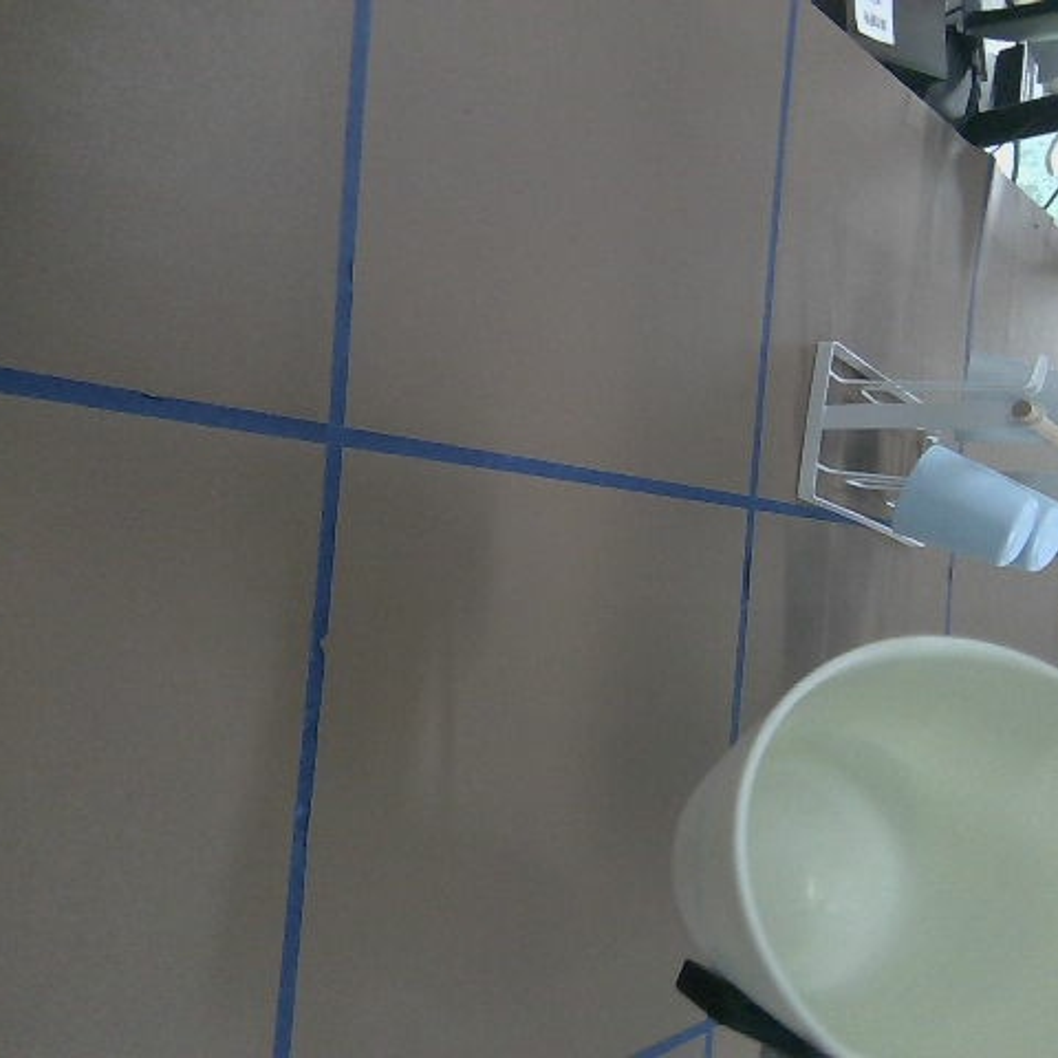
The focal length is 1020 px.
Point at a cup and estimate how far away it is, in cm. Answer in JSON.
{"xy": [957, 505], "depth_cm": 80.1}
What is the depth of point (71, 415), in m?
0.416
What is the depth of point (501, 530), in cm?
59.5
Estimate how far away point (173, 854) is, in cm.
45.7
